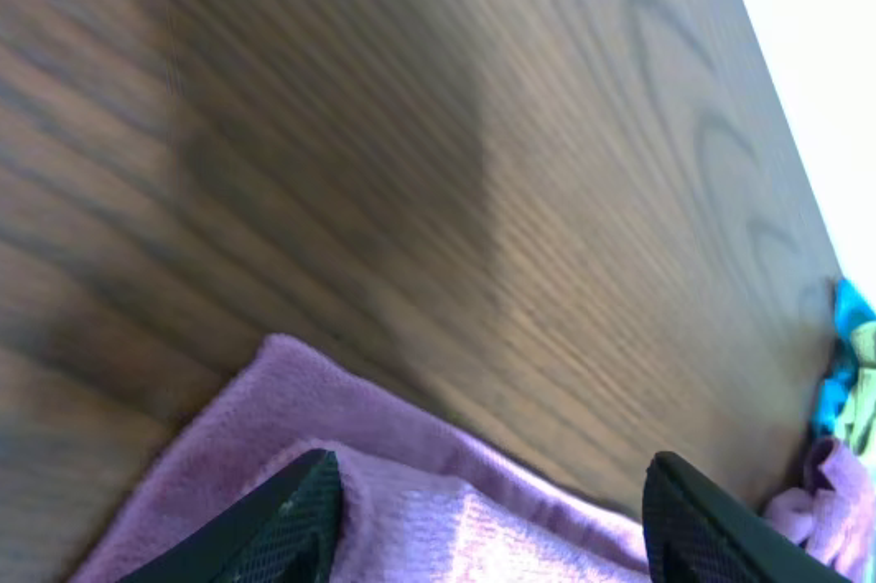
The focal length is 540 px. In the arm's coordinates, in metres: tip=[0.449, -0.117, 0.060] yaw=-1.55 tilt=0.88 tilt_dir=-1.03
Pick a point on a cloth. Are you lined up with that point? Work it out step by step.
Cloth: at (293, 402)
Going straight down, the gripper lands at: (299, 400)
Error right in the image: about -0.002 m
Error up in the image: about 0.000 m
Image right, in the arm's axes = (cos(yaw), sin(yaw)) = (cos(-1.55), sin(-1.55)) = (0.021, -1.000)
Image up, in the arm's axes = (-sin(yaw), cos(yaw)) = (1.000, 0.021)
Move = error right * image right + error up * image up = -0.002 * (0.021, -1.000) + 0.000 * (1.000, 0.021) = (0.000, 0.002) m
Goal = tip + move = (0.449, -0.117) + (0.000, 0.002) = (0.449, -0.115) m
Distance to move = sqrt(0.000^2 + 0.002^2) = 0.002 m
Lined up (within 0.02 m)? 0.002 < 0.02, so yes
